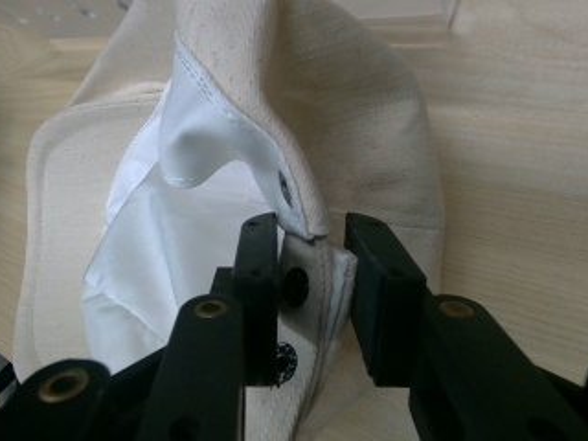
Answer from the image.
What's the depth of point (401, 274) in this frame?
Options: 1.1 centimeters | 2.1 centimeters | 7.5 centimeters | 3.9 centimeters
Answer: 7.5 centimeters
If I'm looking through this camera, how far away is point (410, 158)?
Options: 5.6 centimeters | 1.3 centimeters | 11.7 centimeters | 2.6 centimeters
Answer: 11.7 centimeters
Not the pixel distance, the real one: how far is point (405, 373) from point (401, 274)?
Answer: 1.9 centimeters
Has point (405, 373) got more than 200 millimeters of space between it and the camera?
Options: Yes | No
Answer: No
